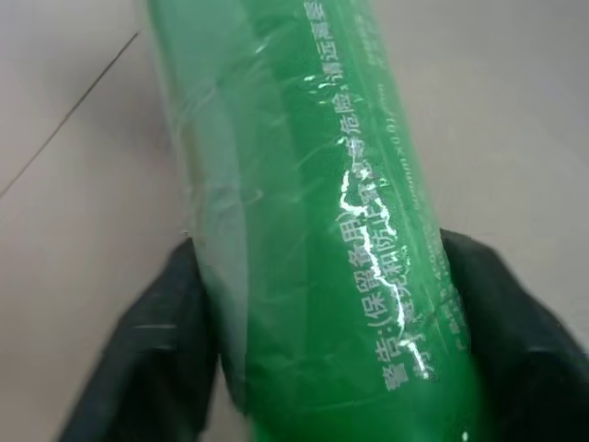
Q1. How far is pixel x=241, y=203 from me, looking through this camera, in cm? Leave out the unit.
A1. 6.5

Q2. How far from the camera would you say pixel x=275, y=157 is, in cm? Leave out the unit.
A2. 6.4

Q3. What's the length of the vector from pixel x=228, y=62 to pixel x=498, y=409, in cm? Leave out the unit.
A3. 7.9

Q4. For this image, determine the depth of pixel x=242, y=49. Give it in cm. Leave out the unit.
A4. 6.6

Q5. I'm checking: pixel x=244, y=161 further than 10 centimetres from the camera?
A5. No

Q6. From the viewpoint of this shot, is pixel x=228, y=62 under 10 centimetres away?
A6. Yes

